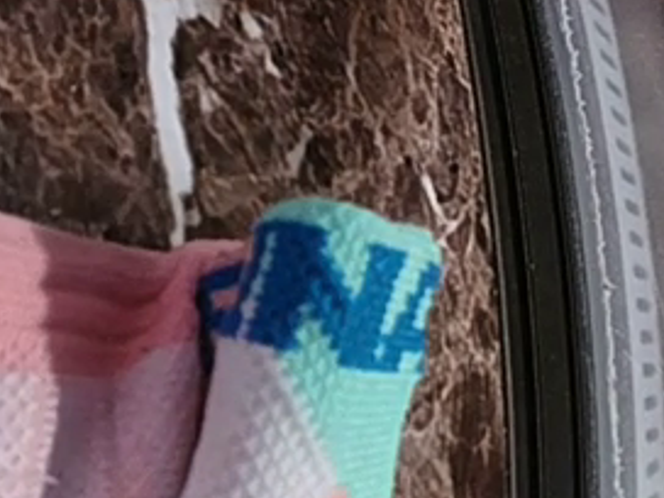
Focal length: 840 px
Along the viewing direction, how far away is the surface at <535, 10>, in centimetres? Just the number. 24.8
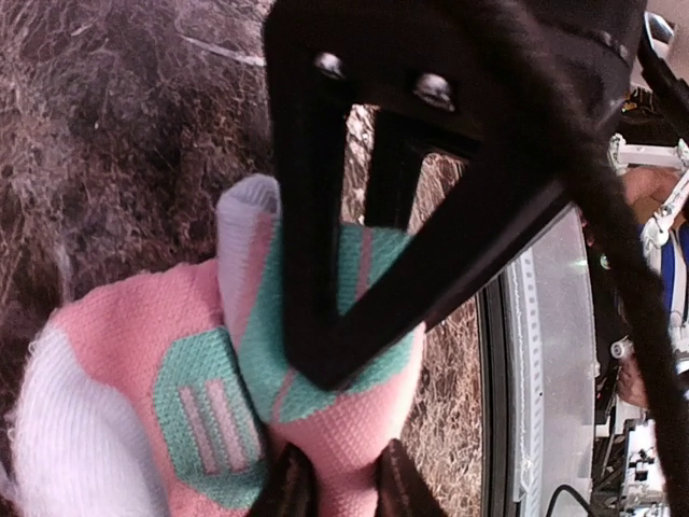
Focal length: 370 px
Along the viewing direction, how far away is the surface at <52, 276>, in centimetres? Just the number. 7.0
